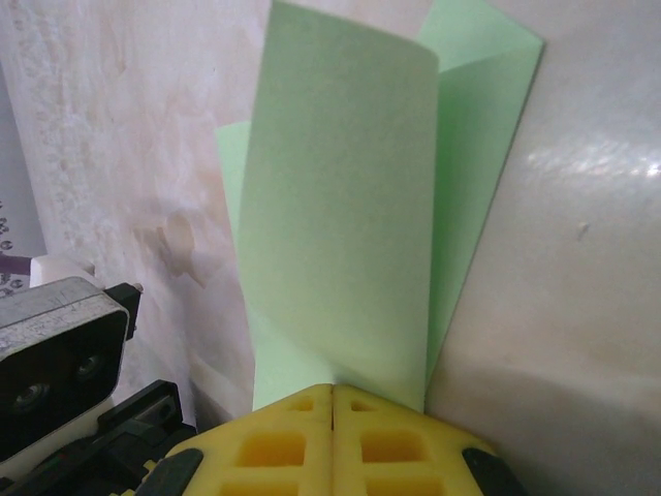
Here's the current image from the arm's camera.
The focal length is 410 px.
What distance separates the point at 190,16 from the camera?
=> 0.112 m.
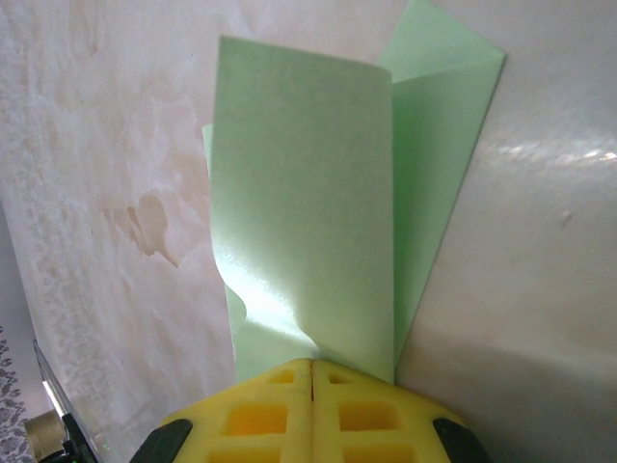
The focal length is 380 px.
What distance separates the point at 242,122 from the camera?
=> 0.075 m.
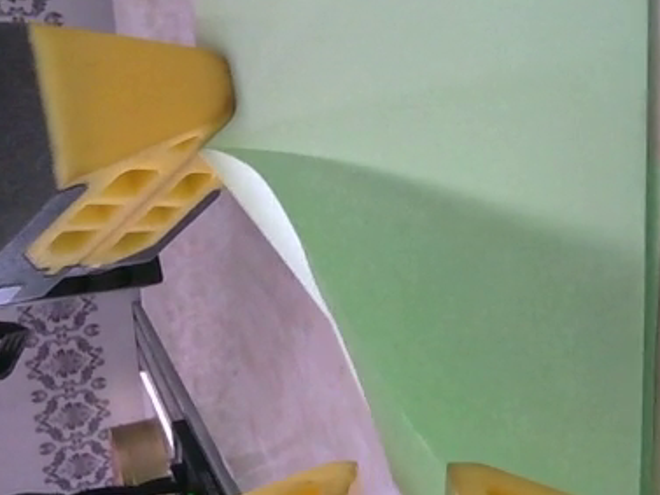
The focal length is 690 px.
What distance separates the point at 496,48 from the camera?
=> 0.130 m.
